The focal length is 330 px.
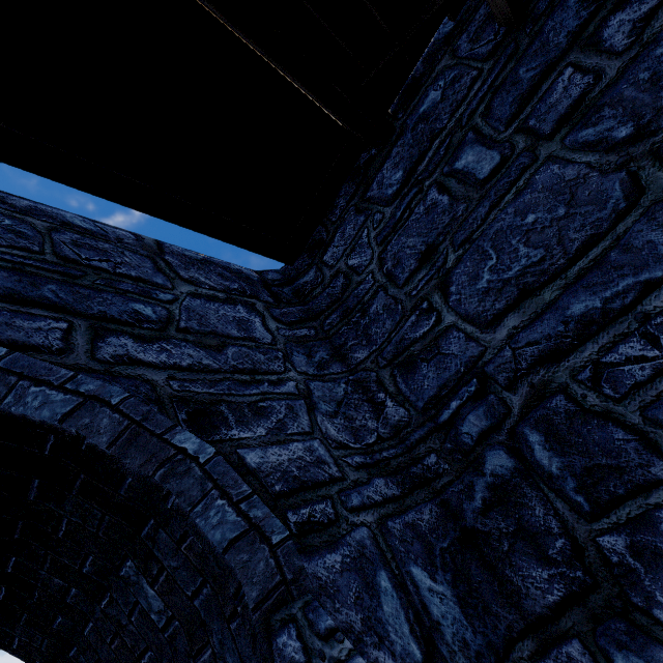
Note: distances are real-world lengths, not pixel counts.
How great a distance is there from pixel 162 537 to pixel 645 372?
2.46 metres

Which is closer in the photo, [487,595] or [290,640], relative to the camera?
[290,640]

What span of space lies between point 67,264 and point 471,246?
2.79m

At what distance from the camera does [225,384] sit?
212 centimetres

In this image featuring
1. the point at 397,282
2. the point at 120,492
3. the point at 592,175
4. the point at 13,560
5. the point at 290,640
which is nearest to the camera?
the point at 290,640

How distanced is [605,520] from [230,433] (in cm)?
207

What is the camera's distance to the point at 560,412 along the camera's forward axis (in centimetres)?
197

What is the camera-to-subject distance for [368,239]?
322cm

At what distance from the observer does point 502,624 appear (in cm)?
181

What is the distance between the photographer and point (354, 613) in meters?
1.47

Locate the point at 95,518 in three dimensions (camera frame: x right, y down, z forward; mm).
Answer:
(-1034, 820, 1454)

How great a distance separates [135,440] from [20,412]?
40 centimetres

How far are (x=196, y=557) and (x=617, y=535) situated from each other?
2071mm

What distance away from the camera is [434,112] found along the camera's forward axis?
289cm

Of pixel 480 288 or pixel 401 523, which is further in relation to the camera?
pixel 480 288

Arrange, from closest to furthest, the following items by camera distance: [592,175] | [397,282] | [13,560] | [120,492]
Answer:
[120,492] → [13,560] → [592,175] → [397,282]

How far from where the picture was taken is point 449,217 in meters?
2.65

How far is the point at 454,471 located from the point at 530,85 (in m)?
2.78

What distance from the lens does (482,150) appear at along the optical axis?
2539 millimetres

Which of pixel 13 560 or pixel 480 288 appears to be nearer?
pixel 13 560

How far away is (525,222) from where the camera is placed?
2250 mm

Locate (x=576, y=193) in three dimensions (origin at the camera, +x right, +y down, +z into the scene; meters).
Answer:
(1.53, -0.86, 2.07)

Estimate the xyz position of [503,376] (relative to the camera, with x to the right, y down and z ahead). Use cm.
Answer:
(115, 30, 221)
